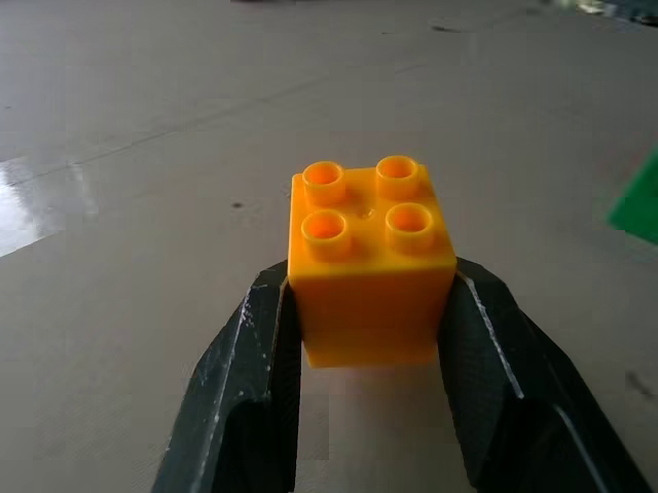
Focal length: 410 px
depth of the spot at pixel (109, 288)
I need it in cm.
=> About 12.7 cm from the camera.
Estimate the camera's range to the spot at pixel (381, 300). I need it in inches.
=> Approximately 3.2 in.
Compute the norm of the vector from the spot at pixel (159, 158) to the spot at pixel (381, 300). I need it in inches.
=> 5.8 in or so.
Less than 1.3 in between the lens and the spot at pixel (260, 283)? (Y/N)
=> N
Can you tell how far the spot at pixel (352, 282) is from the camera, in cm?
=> Roughly 7.7 cm.
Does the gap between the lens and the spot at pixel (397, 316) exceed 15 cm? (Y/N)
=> N
